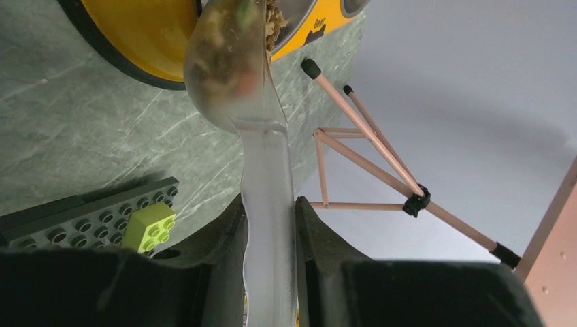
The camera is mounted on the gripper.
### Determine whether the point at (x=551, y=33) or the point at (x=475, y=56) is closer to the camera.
The point at (x=551, y=33).

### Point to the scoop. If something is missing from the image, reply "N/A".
(x=228, y=61)

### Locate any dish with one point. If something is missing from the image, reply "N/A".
(x=136, y=40)

